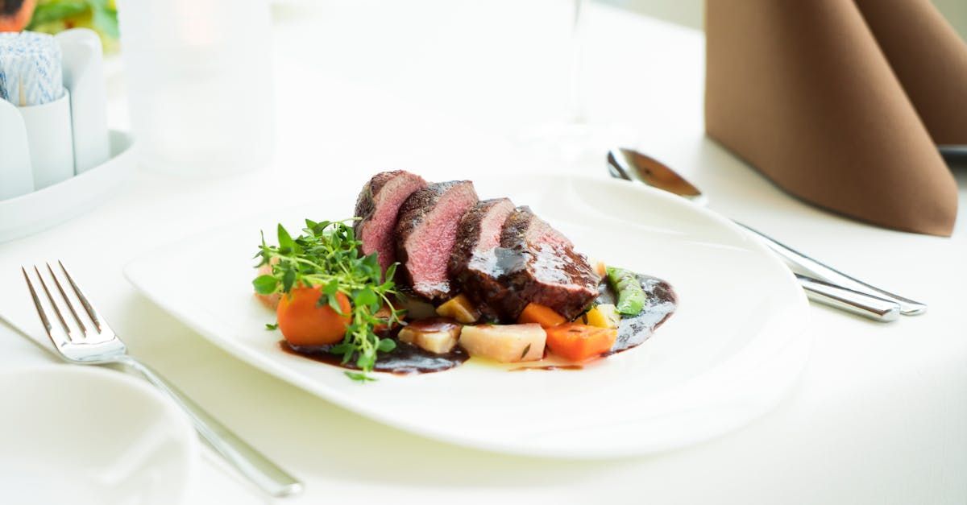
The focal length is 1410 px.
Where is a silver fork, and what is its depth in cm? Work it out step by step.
Pixel: (115, 352)
Edge pixels: (20, 269), (295, 494)
Apparent size = √((295 − 20)² + (494 − 269)²) = 355 px
Actual size ≈ 13.5 cm
Depth = focal length × actual size / apparent size = 1410 × 13.5 / 355 = 53.6 cm
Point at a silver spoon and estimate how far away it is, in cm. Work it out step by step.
Pixel: (819, 273)
Edge pixels: (610, 151), (918, 313)
Apparent size = √((918 − 610)² + (313 − 151)²) = 348 px
Actual size ≈ 15.8 cm
Depth = focal length × actual size / apparent size = 1410 × 15.8 / 348 = 64.0 cm
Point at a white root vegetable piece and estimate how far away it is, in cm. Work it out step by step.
Pixel: (504, 341)
Edge pixels: (460, 340), (545, 342)
Apparent size = √((545 − 460)² + (342 − 340)²) = 85 px
Actual size ≈ 3.3 cm
Depth = focal length × actual size / apparent size = 1410 × 3.3 / 85 = 54.7 cm
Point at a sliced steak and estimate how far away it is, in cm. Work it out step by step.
Pixel: (483, 258)
Edge pixels: (480, 201), (487, 318)
Apparent size = √((487 − 480)² + (318 − 201)²) = 117 px
Actual size ≈ 4.9 cm
Depth = focal length × actual size / apparent size = 1410 × 4.9 / 117 = 59.1 cm
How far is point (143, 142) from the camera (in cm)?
79.1
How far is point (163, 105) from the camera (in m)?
0.76
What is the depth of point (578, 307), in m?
0.58
